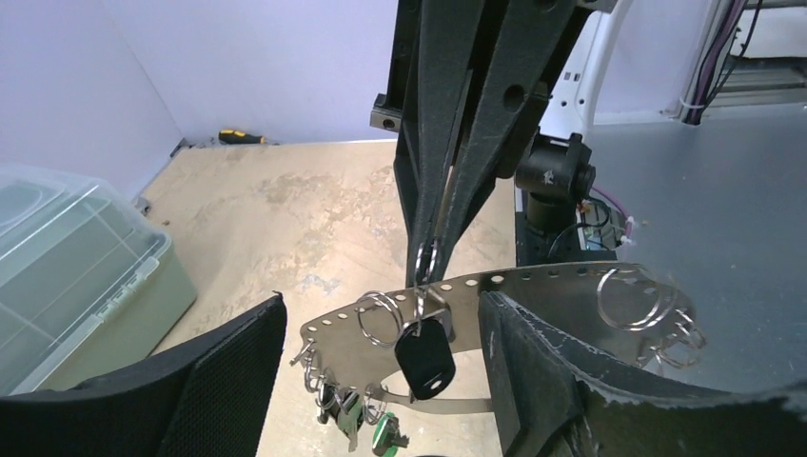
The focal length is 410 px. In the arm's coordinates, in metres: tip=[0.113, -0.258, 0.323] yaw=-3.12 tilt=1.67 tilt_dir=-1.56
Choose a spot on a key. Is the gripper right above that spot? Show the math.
Key: pixel (424, 357)
Going straight down, the gripper lands at: (396, 325)
Offset right in the image: about 0.010 m
Offset up in the image: about -0.012 m
Image right, in the arm's axes = (cos(yaw), sin(yaw)) = (cos(-3.12), sin(-3.12)) = (-1.000, -0.022)
Image up, in the arm's axes = (-sin(yaw), cos(yaw)) = (0.022, -1.000)
Move = offset right * image right + offset up * image up = 0.010 * (-1.000, -0.022) + (-0.012) * (0.022, -1.000) = (-0.010, 0.012) m
Goal = tip + move = (0.113, -0.258) + (-0.010, 0.012) = (0.103, -0.246) m
Distance to move = sqrt((-0.010)^2 + 0.012^2) = 0.016 m
Lined up (within 0.02 m)? 0.016 < 0.02, so yes
